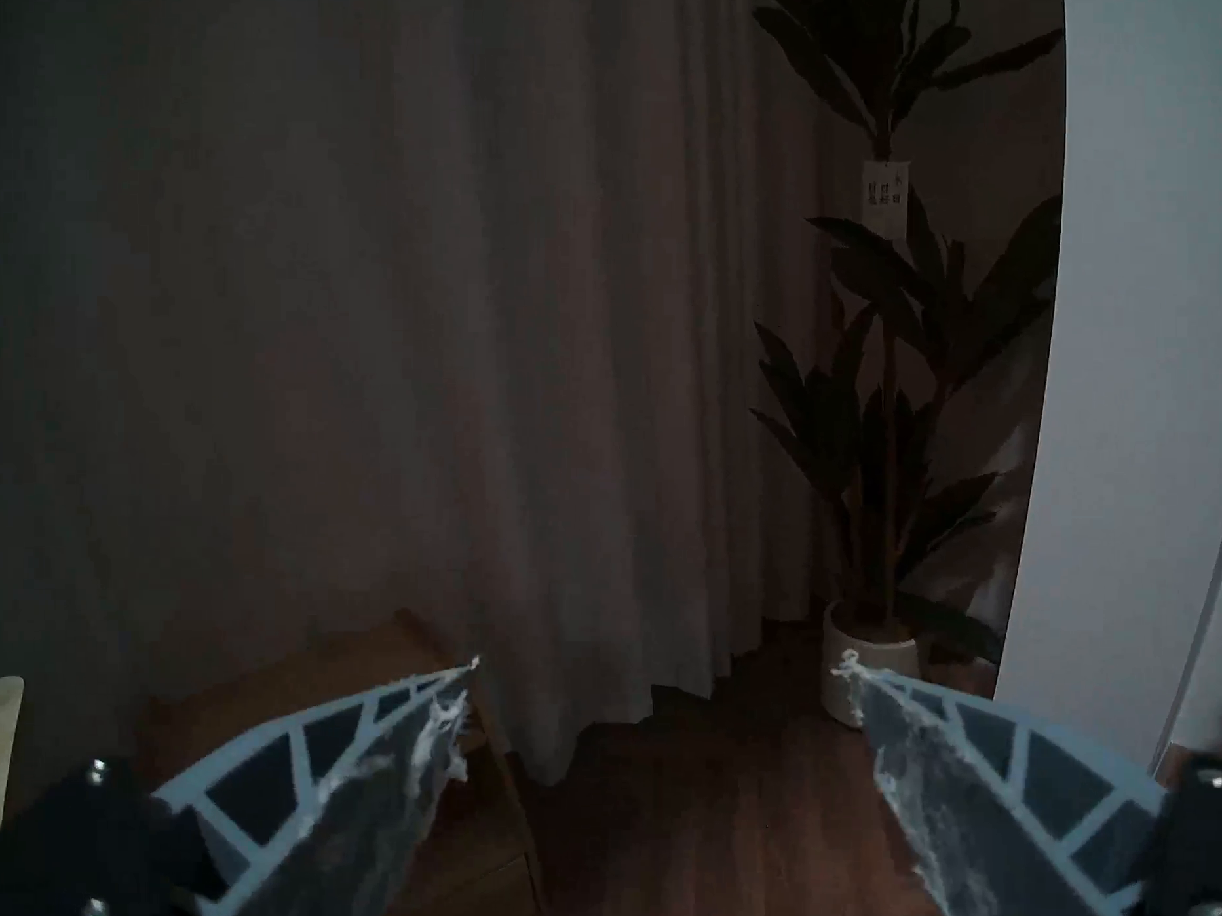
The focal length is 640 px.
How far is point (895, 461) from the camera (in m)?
1.192
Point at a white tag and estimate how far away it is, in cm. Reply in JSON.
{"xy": [884, 177], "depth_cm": 101.4}
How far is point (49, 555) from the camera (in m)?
0.635
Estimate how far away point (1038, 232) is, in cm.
92.5
